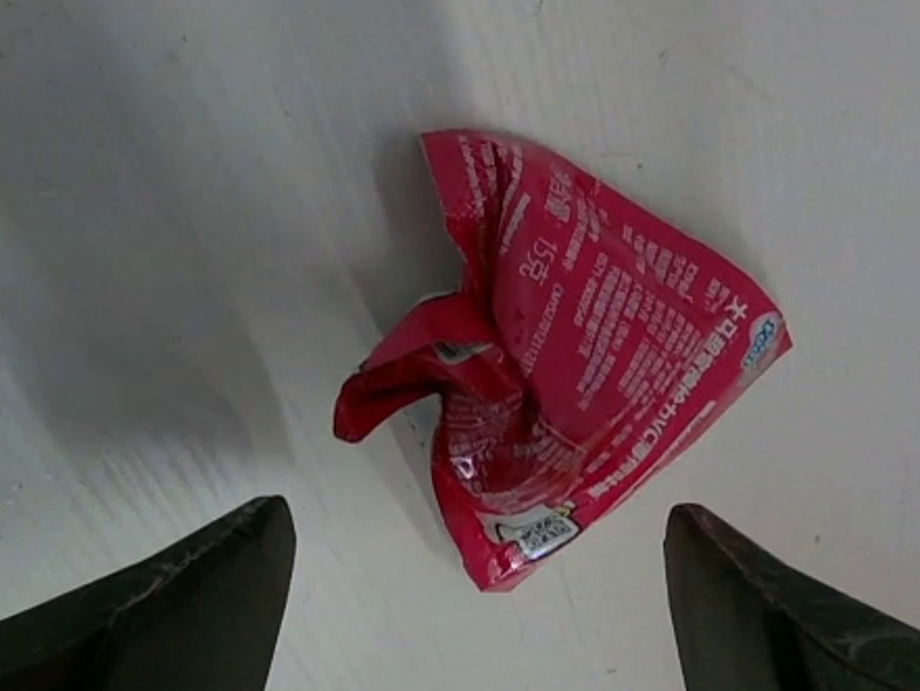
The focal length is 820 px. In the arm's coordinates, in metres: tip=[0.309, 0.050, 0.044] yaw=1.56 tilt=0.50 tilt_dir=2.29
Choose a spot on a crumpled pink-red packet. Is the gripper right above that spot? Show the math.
Crumpled pink-red packet: at (562, 387)
Going straight down, the gripper lands at: (457, 490)
Error right in the picture ≈ 0.016 m
Error up in the picture ≈ 0.025 m
Picture right, in the arm's axes = (cos(yaw), sin(yaw)) = (cos(1.56), sin(1.56)) = (0.011, 1.000)
Picture up, in the arm's axes = (-sin(yaw), cos(yaw)) = (-1.000, 0.011)
Move = error right × picture right + error up × picture up = 0.016 × (0.011, 1.000) + 0.025 × (-1.000, 0.011) = (-0.025, 0.016) m
Target = tip + move = (0.309, 0.050) + (-0.025, 0.016) = (0.284, 0.066) m
Distance to move = √((-0.025)² + 0.016²) = 0.030 m
Lined up (within 0.02 m)? 0.030 ≥ 0.02, so no
